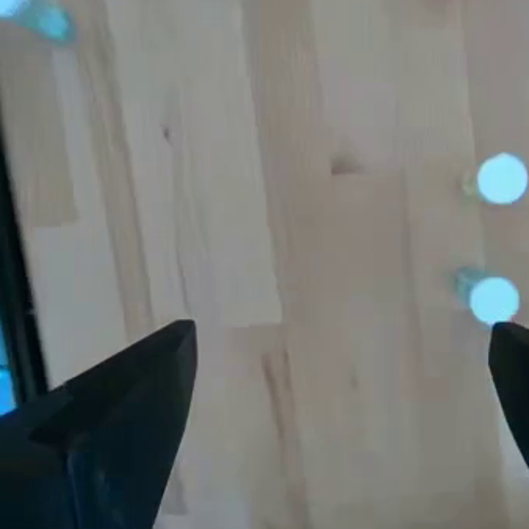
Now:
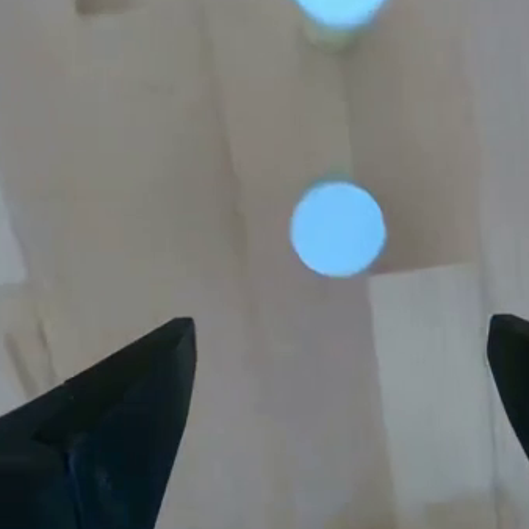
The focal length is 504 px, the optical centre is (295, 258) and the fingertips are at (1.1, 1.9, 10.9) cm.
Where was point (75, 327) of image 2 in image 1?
[308, 360]
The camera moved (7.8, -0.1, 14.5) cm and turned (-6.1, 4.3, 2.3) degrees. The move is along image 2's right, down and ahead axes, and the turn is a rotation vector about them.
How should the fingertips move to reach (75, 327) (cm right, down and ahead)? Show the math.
Same point in image 1: (308, 360)
Lens distortion: small
Corrected for the turn = (308, 360) rotated by (6.1, -4.3, -2.3) degrees = (273, 305)
Shift in x = 273 - 75 = 198 px
Pixels from centre = 273 - 295 = -22 px
Depth = (focal length * move right - pixels from centre * move ahead) / shift = (504 * 7.8 - (-22) * 14.5) / 198 = (3931.2 - (-319)) / 198 = 4250.2 / 198 = 21.5 cm
Right of the camera = (x - centre x) * depth / focal length = (75 - 295) * 21.5 / 504 = -9.4 cm
Down from the camera = (y - centre y) * depth / focal length = (327 - 258) * 21.5 / 504 = 2.9 cm
From the fingertips = (right, down, depth) - fingertips = (-9.4, 2.9, 21.5) - (1.1, 1.9, 10.9) = (-10.5, 1.0, 10.6) cm
Between the fingers? no
